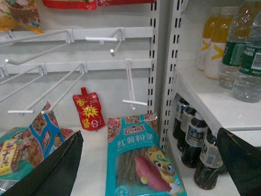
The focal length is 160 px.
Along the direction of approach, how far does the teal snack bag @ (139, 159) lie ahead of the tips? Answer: 9.6 in
